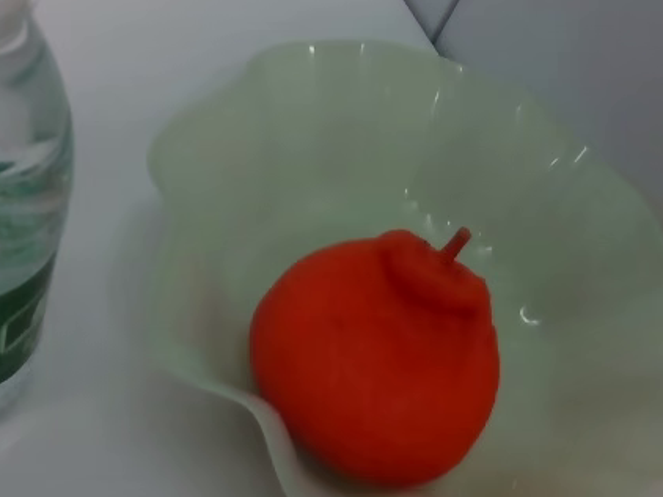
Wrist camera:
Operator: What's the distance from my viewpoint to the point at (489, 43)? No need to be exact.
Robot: 47 centimeters.
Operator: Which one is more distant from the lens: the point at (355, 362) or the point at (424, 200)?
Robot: The point at (424, 200).
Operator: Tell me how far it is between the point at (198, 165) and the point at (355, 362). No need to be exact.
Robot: 9 centimeters.
